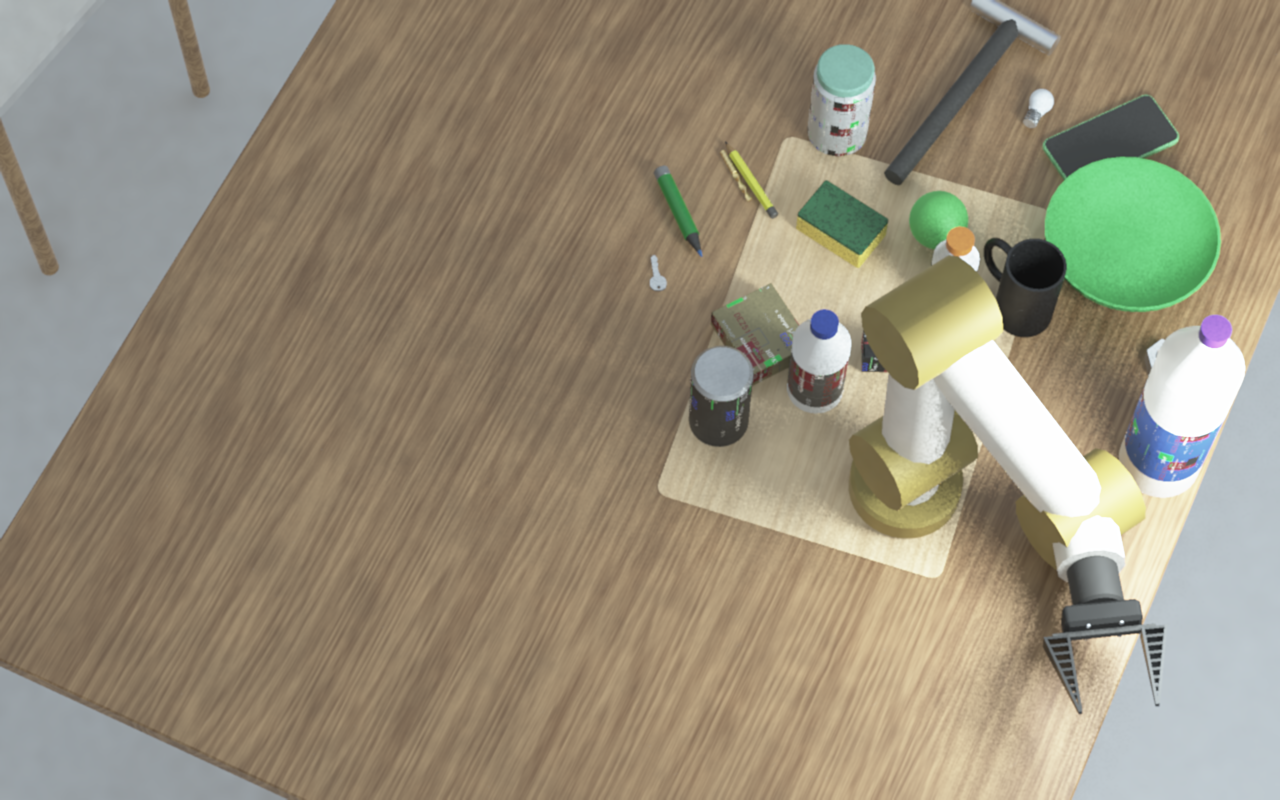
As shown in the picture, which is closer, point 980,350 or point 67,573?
point 980,350

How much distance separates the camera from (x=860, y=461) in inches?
109.26

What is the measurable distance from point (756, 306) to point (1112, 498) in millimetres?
455

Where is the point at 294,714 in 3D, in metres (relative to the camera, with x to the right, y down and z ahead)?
(-0.360, 0.328, 2.742)

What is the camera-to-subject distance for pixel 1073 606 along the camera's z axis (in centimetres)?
269.9

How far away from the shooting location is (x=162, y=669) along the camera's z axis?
2763 mm

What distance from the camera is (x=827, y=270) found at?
2.978 m

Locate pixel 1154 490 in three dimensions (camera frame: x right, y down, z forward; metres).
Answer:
(0.556, 0.098, 2.845)

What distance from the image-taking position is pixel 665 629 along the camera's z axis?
278.7 cm

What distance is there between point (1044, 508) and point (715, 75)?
69.9 centimetres

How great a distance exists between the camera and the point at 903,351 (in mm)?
2497

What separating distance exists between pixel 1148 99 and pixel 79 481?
1299mm

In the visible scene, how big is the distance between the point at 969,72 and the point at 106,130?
1602 mm

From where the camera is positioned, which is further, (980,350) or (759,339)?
(759,339)

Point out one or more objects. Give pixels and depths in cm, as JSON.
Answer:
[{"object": "bottle", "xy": [818, 363], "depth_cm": 279.7}, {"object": "can", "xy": [720, 396], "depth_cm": 277.1}]

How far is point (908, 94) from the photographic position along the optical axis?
308.4 centimetres

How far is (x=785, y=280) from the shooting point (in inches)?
117.00

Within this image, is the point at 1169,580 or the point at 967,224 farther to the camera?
the point at 1169,580
